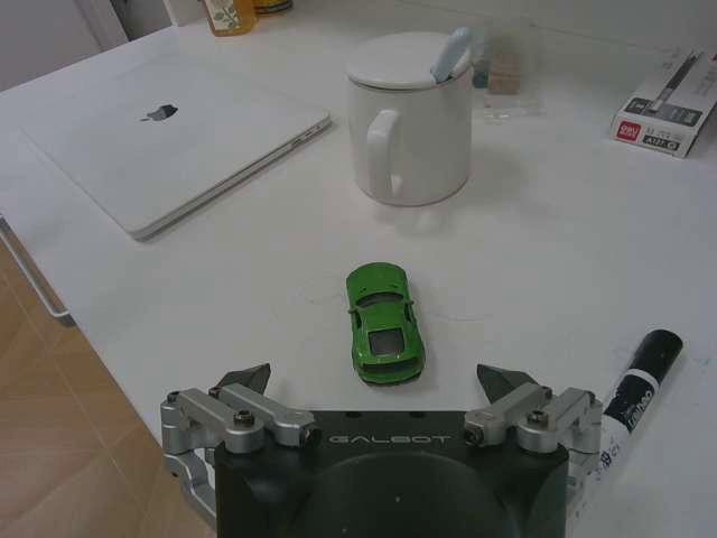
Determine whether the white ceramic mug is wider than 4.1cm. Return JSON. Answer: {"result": true}
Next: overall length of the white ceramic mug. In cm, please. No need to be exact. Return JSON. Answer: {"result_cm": 12}
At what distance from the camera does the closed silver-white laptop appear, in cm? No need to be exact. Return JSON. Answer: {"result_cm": 41}
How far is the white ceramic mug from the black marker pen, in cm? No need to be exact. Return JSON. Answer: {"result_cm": 19}
